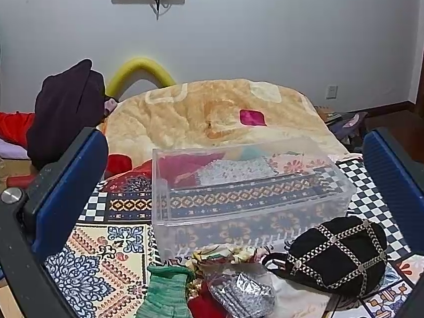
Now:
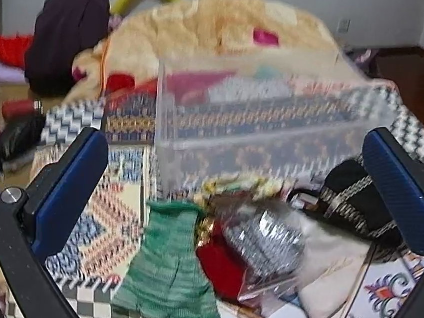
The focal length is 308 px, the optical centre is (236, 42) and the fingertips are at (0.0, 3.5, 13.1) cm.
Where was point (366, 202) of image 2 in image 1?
[324, 263]
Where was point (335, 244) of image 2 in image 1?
[301, 296]
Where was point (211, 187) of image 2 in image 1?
[197, 255]
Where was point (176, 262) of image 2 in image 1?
[172, 311]
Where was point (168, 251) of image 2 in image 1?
[165, 303]
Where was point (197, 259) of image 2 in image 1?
[188, 309]
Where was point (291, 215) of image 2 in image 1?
[265, 275]
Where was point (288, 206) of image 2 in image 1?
[264, 268]
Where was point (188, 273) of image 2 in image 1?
out of view
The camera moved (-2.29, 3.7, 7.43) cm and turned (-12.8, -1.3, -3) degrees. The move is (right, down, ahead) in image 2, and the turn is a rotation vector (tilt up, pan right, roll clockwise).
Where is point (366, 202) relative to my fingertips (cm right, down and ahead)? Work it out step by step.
Match in image 1: (324, 263)
Lens distortion: too large to triangulate
Depth ≈ 21.6 cm
Right of the camera ≈ 11.0 cm
Down from the camera ≈ 13.4 cm
Offset = (right, down, depth) − fingertips = (11.0, 13.4, 21.6) − (0.0, 3.5, 13.1) = (11.0, 9.9, 8.5) cm
Between the fingers? no
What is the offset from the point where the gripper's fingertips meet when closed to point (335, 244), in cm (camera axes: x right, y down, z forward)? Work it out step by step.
Match in image 1: (301, 296)
Lens distortion: too large to triangulate
Depth ≈ 21.2 cm
Right of the camera ≈ 8.5 cm
Down from the camera ≈ 17.2 cm
Offset = (right, down, depth) − fingertips = (8.5, 17.2, 21.2) − (0.0, 3.5, 13.1) = (8.5, 13.7, 8.1) cm
Between the fingers? no
